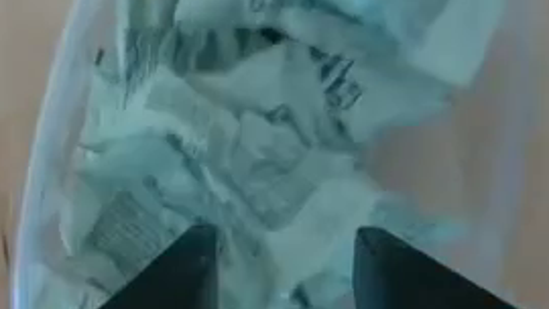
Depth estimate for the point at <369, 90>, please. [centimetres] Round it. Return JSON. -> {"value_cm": 14}
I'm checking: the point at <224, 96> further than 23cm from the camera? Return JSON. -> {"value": false}
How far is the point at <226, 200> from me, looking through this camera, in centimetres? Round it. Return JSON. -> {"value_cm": 13}
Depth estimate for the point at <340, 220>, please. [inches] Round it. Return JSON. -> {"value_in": 5}
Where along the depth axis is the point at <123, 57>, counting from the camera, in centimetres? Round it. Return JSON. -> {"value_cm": 14}
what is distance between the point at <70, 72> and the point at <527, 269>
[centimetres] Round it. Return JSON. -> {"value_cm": 14}
